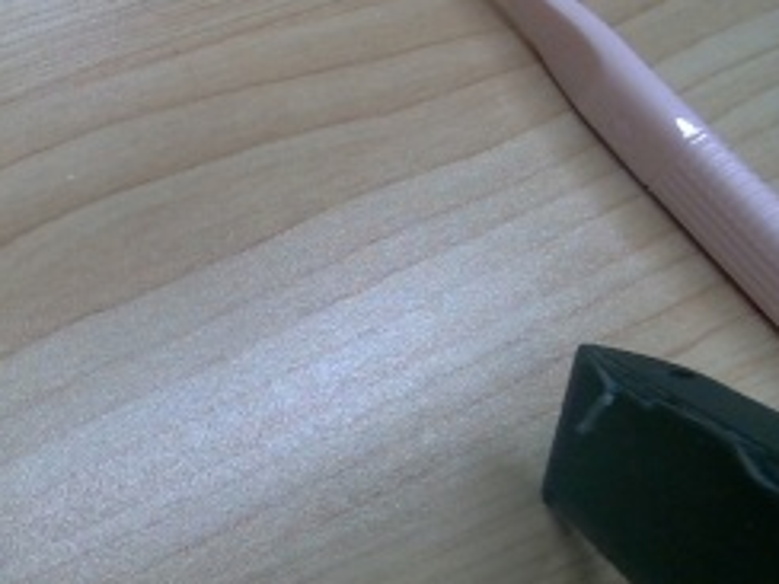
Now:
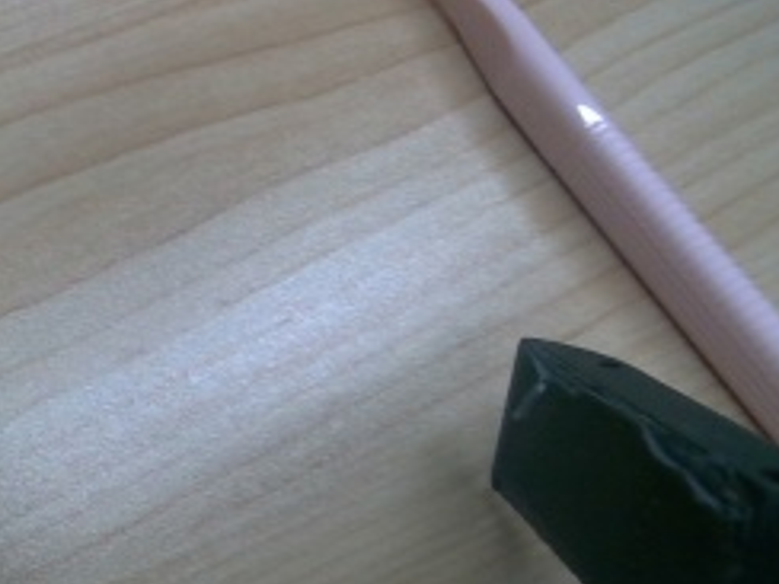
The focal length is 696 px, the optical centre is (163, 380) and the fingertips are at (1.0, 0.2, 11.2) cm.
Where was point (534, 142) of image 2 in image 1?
[623, 157]
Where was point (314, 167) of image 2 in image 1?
[395, 179]
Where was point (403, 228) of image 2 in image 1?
[490, 240]
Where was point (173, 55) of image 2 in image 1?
[250, 72]
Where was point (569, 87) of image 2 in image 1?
[663, 98]
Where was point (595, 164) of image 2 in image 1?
[693, 175]
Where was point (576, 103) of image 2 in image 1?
[671, 114]
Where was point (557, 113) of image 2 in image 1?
[649, 123]
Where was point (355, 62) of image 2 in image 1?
[434, 80]
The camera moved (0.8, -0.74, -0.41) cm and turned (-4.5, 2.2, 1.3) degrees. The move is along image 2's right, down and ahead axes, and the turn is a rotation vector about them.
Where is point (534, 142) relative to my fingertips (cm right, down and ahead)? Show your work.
Same point in image 1: (623, 157)
Lens distortion: small
With the camera's turn undone = (623, 157) rotated by (4.5, -2.2, -1.3) degrees = (592, 91)
Parallax in x = 592 − 534 = 58 px
Pixels from centre = 592 − 163 = 429 px
Depth = (focal length × move right − pixels from centre × move ahead) ÷ parallax = (696 × 0.8 − 429 × (-0.41)) ÷ 58 = (556.8 − (-175.89)) ÷ 58 = 732.69 ÷ 58 = 12.6 cm
Right of the camera = (x − centre x) × depth ÷ focal length = (534 − 163) × 12.6 ÷ 696 = 6.7 cm
Down from the camera = (y − centre y) × depth ÷ focal length = (142 − 380) × 12.6 ÷ 696 = -4.3 cm
From the fingertips = (right, down, depth) − fingertips = (6.7, -4.3, 12.6) − (1.0, 0.2, 11.2) = (5.7, -4.5, 1.4) cm
Between the fingers? no
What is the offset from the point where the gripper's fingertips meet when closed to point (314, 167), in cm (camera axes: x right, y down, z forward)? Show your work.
Same point in image 1: (395, 179)
Lens distortion: small
With the camera's turn undone = (395, 179) rotated by (4.5, -2.2, -1.3) degrees = (366, 116)
Parallax in x = 366 − 314 = 52 px
Pixels from centre = 366 − 163 = 203 px
Depth = (focal length × move right − pixels from centre × move ahead) ÷ parallax = (696 × 0.8 − 203 × (-0.41)) ÷ 52 = (556.8 − (-83.23)) ÷ 52 = 640.03 ÷ 52 = 12.3 cm
Right of the camera = (x − centre x) × depth ÷ focal length = (314 − 163) × 12.3 ÷ 696 = 2.7 cm
Down from the camera = (y − centre y) × depth ÷ focal length = (167 − 380) × 12.3 ÷ 696 = -3.8 cm
From the fingertips = (right, down, depth) − fingertips = (2.7, -3.8, 12.3) − (1.0, 0.2, 11.2) = (1.7, -4.0, 1.1) cm
Between the fingers? no
